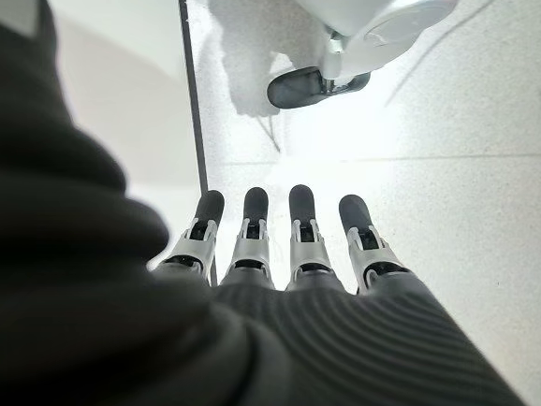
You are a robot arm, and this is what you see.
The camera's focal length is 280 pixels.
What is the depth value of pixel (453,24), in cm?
48.7 centimetres.
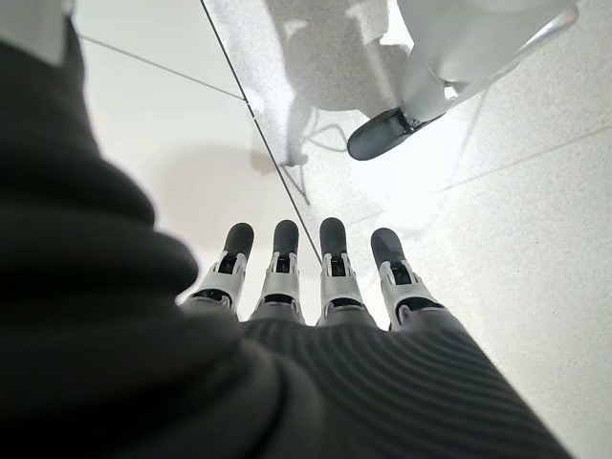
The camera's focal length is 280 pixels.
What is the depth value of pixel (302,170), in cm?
57.2 centimetres.
